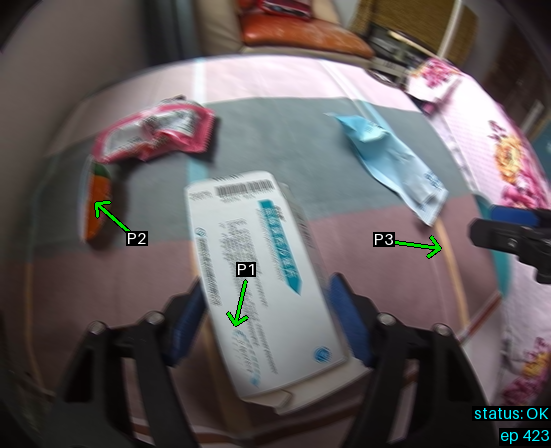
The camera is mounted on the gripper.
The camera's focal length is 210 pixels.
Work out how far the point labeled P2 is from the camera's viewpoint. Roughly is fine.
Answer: 0.11 m
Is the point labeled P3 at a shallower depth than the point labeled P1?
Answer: no
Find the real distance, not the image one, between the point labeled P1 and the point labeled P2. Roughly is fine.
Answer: 0.12 m
